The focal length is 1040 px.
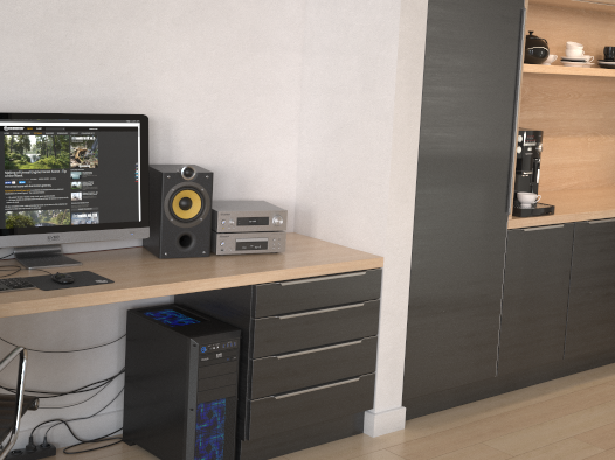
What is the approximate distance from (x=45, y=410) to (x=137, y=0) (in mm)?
1582

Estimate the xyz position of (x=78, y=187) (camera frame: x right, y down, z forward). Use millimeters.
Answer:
(-809, -155, 3791)

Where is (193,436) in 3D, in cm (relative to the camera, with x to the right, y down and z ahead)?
(-40, 73, 380)

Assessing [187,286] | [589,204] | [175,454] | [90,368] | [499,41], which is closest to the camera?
[187,286]

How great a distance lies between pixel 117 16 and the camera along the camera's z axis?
155 inches

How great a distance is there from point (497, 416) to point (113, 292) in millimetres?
1952

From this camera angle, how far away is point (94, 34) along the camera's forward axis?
3.89 meters

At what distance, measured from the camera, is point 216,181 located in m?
4.34

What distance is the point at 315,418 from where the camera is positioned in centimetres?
410

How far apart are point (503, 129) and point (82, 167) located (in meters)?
1.82

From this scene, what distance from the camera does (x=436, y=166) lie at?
4.28m

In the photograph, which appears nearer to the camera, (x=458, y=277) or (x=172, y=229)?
(x=172, y=229)

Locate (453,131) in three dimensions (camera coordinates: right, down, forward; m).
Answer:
(0.61, -0.41, 4.31)

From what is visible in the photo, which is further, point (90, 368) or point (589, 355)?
point (589, 355)

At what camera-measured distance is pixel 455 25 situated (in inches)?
166

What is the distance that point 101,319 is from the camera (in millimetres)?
4126

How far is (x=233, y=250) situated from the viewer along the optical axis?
407 centimetres

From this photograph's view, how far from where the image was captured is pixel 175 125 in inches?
164

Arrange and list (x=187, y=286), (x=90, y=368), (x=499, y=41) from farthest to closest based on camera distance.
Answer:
1. (x=499, y=41)
2. (x=90, y=368)
3. (x=187, y=286)

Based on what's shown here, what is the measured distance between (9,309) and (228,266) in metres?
0.88

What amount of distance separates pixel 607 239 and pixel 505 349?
865mm

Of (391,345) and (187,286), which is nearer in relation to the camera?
(187,286)

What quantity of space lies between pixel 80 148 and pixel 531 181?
2.20 m
